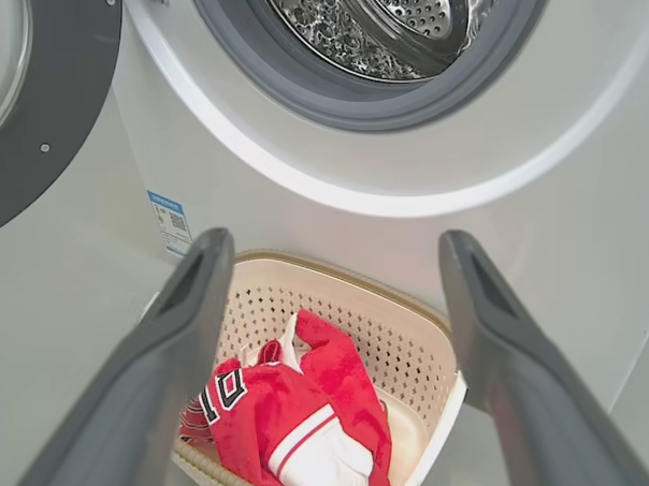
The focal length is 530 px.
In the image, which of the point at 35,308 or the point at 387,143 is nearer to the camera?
the point at 387,143

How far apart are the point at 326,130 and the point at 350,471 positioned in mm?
265

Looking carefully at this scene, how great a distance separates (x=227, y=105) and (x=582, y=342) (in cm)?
35.5

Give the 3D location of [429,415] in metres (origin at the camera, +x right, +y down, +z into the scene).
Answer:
(0.090, 0.151, 0.482)

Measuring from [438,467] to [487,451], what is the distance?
0.158ft

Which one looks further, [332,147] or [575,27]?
[332,147]

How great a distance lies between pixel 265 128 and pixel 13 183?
211 millimetres

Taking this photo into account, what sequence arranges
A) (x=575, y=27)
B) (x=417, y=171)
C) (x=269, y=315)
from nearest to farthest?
(x=575, y=27)
(x=417, y=171)
(x=269, y=315)

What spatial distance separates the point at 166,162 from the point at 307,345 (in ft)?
0.801

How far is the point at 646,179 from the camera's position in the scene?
31.2 cm

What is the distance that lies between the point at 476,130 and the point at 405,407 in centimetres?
27.5

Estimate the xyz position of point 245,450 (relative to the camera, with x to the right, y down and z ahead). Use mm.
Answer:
(-59, 151, 400)

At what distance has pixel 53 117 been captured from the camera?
0.410m

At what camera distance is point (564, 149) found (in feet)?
1.072

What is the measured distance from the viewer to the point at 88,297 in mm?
662

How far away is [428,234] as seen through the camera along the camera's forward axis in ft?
1.394

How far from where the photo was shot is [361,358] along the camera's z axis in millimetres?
539

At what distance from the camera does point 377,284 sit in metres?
0.487

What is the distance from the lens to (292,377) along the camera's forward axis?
1.405 feet

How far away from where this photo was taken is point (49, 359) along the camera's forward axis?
1.949ft

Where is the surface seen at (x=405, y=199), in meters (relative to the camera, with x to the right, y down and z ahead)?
(0.064, -0.036, 0.431)

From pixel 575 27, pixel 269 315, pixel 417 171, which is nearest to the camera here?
pixel 575 27
